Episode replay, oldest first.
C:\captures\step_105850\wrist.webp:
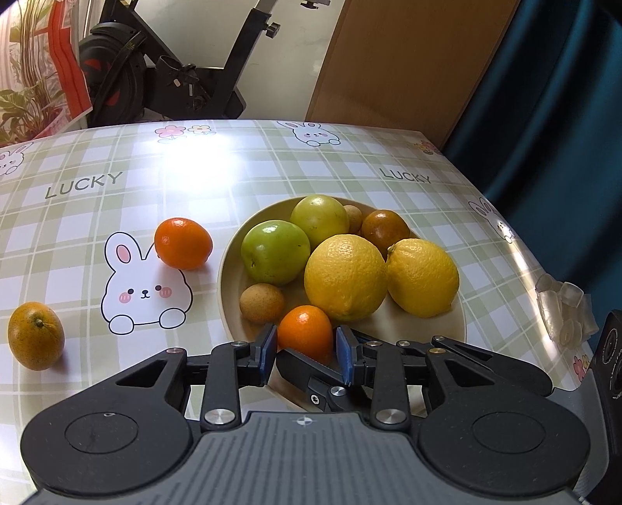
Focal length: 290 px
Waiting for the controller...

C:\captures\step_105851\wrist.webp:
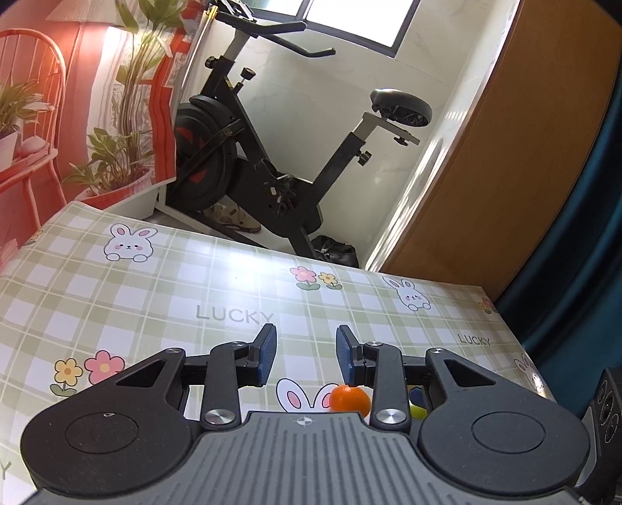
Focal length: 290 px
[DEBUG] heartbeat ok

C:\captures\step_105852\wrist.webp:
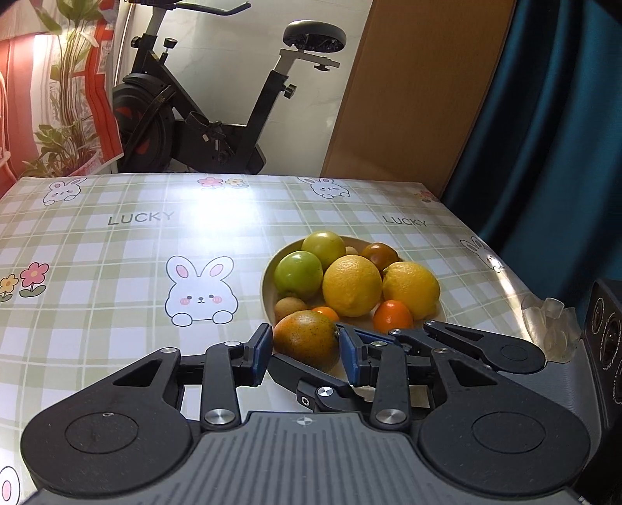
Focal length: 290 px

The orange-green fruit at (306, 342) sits 14 cm from the camera.
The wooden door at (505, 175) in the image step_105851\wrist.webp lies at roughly 51 cm from the camera.
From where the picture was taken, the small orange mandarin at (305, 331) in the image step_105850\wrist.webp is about 15 cm away.
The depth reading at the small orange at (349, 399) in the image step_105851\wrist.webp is 25 cm.
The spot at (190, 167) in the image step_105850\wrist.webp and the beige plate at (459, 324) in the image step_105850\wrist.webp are 30 cm apart.
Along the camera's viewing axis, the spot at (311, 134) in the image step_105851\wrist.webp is 120 cm out.
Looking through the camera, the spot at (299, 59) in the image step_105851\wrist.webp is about 103 cm away.
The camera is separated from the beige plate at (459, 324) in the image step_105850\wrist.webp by 21 cm.
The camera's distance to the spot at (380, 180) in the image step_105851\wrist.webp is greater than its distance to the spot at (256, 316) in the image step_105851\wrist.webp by 87 cm.
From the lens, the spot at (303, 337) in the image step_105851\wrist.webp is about 34 cm away.
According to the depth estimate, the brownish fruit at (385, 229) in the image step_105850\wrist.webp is 23 cm from the camera.
